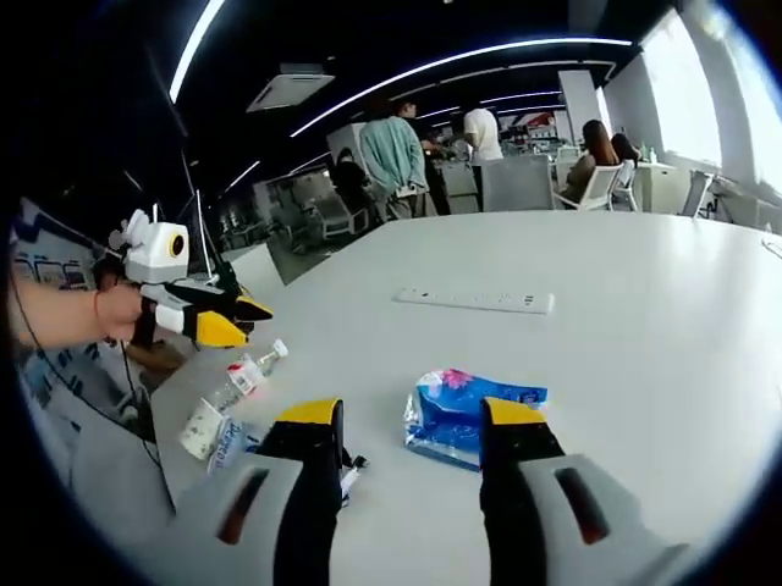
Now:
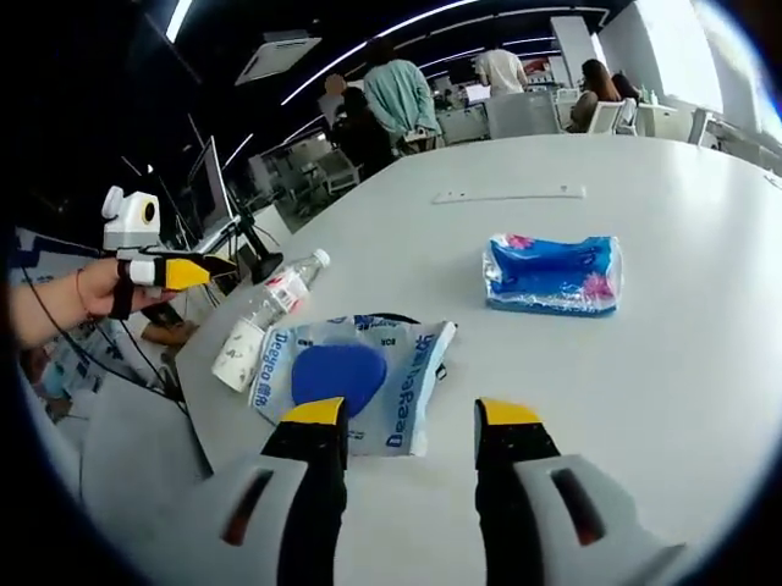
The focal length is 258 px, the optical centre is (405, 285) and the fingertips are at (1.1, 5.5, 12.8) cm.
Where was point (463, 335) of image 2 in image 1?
[377, 469]
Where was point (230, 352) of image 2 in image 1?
[193, 428]
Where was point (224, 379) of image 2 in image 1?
[188, 448]
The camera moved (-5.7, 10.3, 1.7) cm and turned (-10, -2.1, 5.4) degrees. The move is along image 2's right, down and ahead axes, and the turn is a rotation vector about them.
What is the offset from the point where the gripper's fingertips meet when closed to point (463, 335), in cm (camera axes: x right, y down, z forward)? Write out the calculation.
In image 1: (377, 469)
Lens distortion: too large to triangulate
Depth ≈ 22.6 cm
Right of the camera ≈ 5.3 cm
Down from the camera ≈ 4.5 cm
From the fingertips = (right, down, depth) - fingertips = (5.3, 4.5, 22.6) - (1.1, 5.5, 12.8) = (4.2, -1.0, 9.8) cm
Would the fingertips close on that exact spot? no
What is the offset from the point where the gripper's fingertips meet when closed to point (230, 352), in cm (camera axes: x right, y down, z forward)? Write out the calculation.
In image 1: (193, 428)
Lens distortion: too large to triangulate
Depth ≈ 24.6 cm
Right of the camera ≈ -20.7 cm
Down from the camera ≈ 7.9 cm
From the fingertips = (right, down, depth) - fingertips = (-20.7, 7.9, 24.6) - (1.1, 5.5, 12.8) = (-21.8, 2.4, 11.8) cm
Would the fingertips close on that exact spot? no
